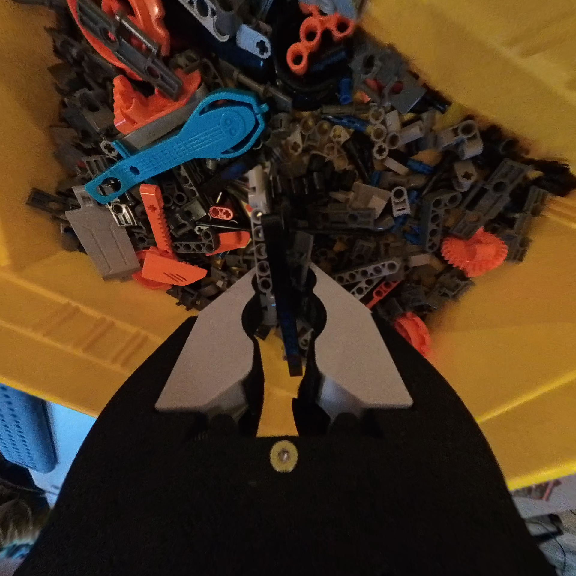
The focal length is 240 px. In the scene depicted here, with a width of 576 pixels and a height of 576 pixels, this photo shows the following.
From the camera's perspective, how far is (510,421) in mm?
108

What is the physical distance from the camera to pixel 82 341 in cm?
14.8

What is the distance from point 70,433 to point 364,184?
24.07 inches

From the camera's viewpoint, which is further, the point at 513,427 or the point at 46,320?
the point at 46,320

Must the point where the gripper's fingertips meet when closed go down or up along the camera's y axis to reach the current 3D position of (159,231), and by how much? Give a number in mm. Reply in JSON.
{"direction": "up", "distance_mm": 22}

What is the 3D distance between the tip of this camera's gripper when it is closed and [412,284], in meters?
0.08

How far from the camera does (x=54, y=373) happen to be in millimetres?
133

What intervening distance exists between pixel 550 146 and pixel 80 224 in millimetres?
236

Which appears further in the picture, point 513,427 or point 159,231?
point 159,231

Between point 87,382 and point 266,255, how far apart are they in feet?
0.41

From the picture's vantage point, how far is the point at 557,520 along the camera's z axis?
1727 mm

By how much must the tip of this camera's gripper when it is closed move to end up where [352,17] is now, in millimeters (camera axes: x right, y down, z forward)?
(22, -72, -77)

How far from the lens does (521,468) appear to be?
100 mm

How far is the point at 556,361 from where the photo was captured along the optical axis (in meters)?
0.10

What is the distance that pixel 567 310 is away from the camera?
4.12 inches

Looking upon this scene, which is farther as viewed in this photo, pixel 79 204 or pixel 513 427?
pixel 79 204

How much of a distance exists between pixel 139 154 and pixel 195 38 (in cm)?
5.6

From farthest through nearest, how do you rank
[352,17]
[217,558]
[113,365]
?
[113,365] > [352,17] > [217,558]

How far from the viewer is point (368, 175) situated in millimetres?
131

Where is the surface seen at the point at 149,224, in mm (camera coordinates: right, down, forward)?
(-89, -41, 154)

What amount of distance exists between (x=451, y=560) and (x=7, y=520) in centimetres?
157.1

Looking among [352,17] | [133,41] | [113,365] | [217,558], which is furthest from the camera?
[113,365]

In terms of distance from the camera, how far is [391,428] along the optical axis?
59 mm

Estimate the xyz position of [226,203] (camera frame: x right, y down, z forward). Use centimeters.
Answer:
(-3.9, -5.3, 15.3)

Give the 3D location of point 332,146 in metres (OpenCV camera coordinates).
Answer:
(0.023, -0.074, 0.127)

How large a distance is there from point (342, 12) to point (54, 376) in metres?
0.20

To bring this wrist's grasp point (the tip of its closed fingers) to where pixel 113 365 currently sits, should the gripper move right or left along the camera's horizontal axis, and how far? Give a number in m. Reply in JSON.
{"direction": "left", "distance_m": 0.104}
